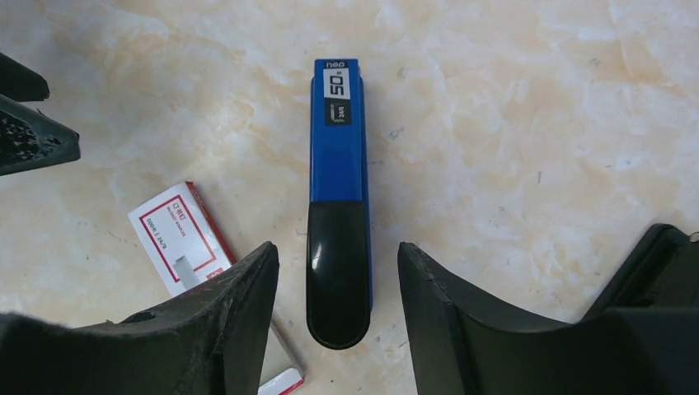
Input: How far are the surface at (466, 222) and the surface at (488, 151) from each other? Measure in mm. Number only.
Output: 45
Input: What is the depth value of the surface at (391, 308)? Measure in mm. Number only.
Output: 210
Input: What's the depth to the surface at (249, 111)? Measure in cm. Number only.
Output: 21.9
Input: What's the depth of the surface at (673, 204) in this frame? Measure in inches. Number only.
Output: 8.4
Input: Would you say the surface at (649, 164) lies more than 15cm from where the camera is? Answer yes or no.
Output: yes
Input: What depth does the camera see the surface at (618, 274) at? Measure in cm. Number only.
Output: 20.9
